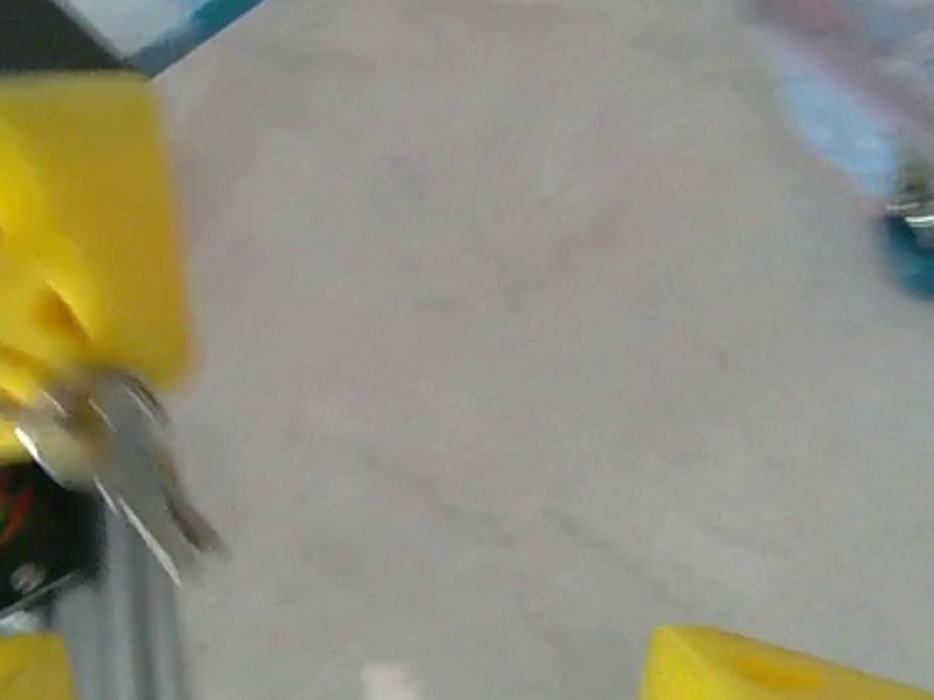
(1) Taking error as where the robot ended minus where it should be, in image x increasing rightward: if it should be at the padlock near [910, 235] but ended at the key near [124, 457], is the error positive or negative? Format: JSON
Solution: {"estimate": "negative"}
(2) If the robot turned its wrist camera as little as possible so that the padlock near [910, 235] just slipped out of view, would it turn left or right? Format: JSON
Solution: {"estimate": "left"}
